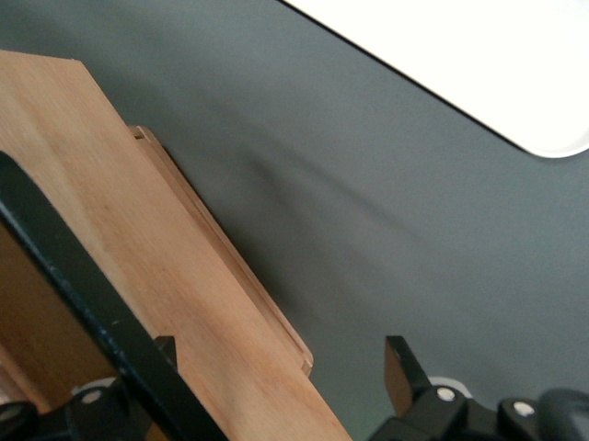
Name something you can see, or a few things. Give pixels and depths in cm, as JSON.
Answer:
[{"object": "handle bar", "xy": [102, 322], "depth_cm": 9.9}]

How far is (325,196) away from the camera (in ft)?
1.187

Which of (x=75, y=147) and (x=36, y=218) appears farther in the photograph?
(x=75, y=147)

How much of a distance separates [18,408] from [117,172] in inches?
4.47

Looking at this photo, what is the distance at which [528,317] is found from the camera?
337mm

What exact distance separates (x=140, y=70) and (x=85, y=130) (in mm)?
248

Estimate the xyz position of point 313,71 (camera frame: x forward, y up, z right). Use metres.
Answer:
(0.326, 0.138, 0.013)

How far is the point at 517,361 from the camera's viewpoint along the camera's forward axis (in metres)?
0.354

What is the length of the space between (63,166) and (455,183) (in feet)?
0.967

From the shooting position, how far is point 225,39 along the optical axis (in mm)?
341

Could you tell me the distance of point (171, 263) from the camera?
178mm

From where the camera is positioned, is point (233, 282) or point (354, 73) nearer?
point (233, 282)

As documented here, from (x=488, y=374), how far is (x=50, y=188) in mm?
414

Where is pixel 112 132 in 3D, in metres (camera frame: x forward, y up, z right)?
(0.185, 0.046, -0.098)

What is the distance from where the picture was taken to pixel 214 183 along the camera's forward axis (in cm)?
39.9

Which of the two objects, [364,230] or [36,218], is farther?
[364,230]

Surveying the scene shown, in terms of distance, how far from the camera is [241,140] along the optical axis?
0.371 metres

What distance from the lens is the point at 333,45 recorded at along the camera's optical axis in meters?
0.314
